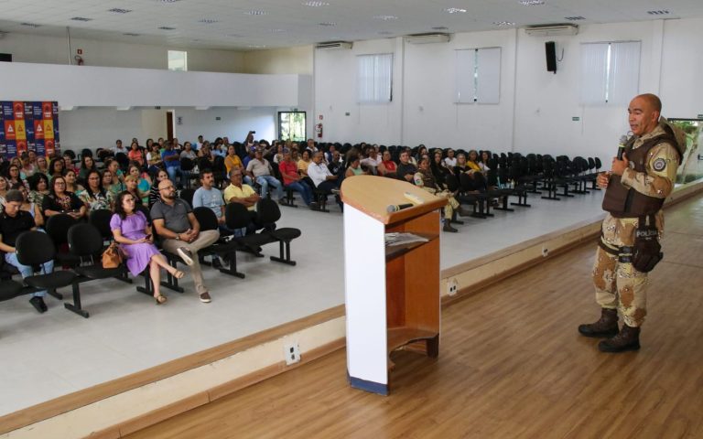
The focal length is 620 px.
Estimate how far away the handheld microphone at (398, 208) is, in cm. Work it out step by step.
Edge pixels: (386, 209), (413, 206)
Actual size parallel to the image plane: about 16.0 cm
Size in the image = sqrt((413 - 386)^2 + (209 - 206)^2) = 27 px
Distance = focal length * actual size / size in the image = 620 * 16.0 / 27 = 367.4 cm
